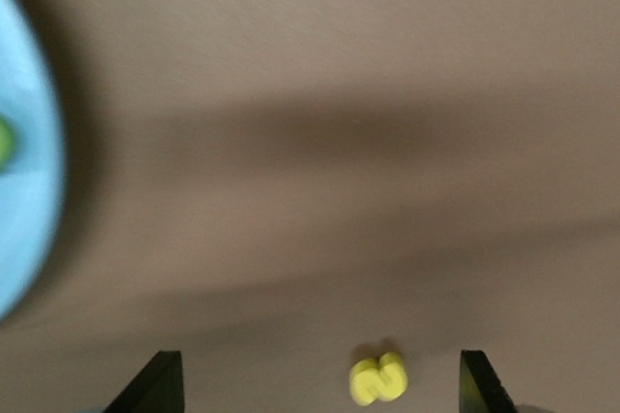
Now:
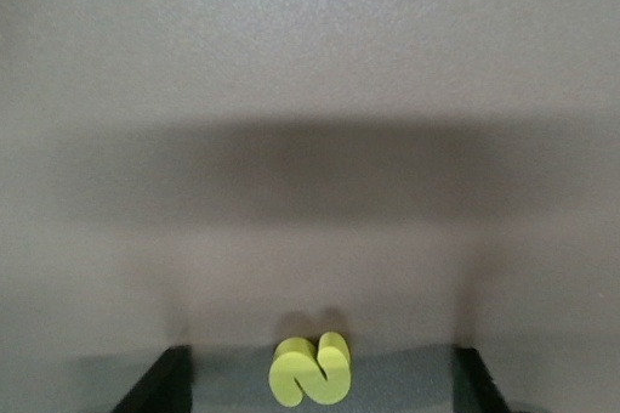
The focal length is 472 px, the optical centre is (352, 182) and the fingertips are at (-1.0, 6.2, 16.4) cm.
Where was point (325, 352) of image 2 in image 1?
[386, 367]
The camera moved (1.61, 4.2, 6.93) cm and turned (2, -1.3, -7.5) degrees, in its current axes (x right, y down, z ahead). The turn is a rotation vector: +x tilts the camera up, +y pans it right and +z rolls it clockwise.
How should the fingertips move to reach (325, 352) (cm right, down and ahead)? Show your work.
Same point in image 1: (386, 367)
Lens distortion: small
Without the rotation = (386, 367) rotated by (-2, 1.3, 7.5) degrees = (371, 390)
Parallax in x = 371 - 325 = 46 px
Pixels from centre = 371 - 352 = 19 px
Depth = (focal length * move right - pixels from centre * move ahead) / parallax = (472 * 1.61 - 19 * 6.93) / 46 = (759.92 - 131.67) / 46 = 628.25 / 46 = 13.7 cm
Right of the camera = (x - centre x) * depth / focal length = (325 - 352) * 13.7 / 472 = -0.8 cm
Down from the camera = (y - centre y) * depth / focal length = (352 - 182) * 13.7 / 472 = 4.9 cm
Offset = (right, down, depth) - fingertips = (-0.8, 4.9, 13.7) - (-1.0, 6.2, 16.4) = (0.2, -1.3, -2.7) cm
Between the fingers? maybe
